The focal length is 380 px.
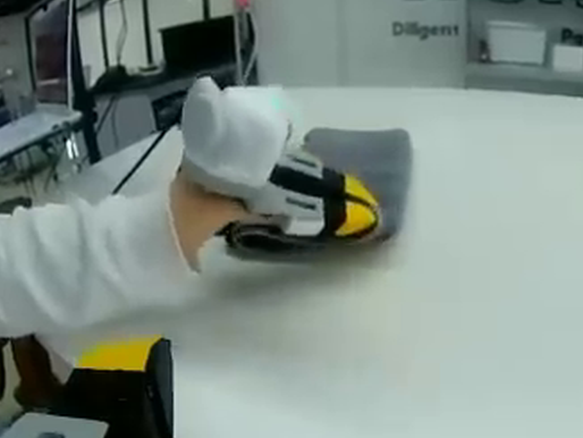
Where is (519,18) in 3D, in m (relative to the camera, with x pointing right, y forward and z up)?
(1.571, 2.045, 1.422)

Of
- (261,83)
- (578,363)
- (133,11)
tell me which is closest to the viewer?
(578,363)

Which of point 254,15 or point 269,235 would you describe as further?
point 254,15

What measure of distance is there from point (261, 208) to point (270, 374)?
126mm

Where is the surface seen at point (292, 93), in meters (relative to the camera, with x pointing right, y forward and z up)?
(-0.006, 1.261, 0.429)

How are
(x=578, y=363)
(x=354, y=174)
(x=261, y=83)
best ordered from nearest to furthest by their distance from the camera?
1. (x=578, y=363)
2. (x=354, y=174)
3. (x=261, y=83)

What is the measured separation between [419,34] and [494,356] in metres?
2.769

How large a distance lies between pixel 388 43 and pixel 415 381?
282.3 centimetres

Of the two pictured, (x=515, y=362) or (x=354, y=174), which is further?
(x=354, y=174)

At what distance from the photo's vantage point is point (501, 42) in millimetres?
1911

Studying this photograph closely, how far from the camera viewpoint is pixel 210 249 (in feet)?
1.389

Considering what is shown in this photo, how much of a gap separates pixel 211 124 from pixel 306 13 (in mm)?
2840

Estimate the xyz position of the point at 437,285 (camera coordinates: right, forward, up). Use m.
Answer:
(0.127, 0.315, -0.061)

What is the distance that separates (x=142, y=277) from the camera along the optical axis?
28.7 cm

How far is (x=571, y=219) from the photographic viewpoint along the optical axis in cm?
35.7

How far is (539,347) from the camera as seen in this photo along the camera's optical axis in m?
0.226

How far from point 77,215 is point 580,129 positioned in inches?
35.18

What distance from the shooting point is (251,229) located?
0.393 m

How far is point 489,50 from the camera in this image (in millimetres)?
2036

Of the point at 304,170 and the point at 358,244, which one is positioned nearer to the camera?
the point at 304,170

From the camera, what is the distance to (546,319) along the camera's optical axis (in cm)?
24.6

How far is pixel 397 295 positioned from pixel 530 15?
2.740 metres

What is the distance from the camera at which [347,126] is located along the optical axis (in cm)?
80.1
